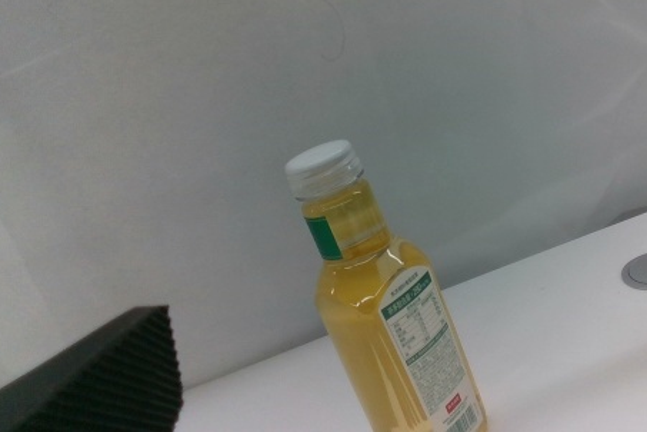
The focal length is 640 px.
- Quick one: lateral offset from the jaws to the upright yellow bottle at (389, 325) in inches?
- Left: 1.0 in
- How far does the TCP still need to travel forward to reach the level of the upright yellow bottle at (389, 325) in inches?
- About 7.8 in
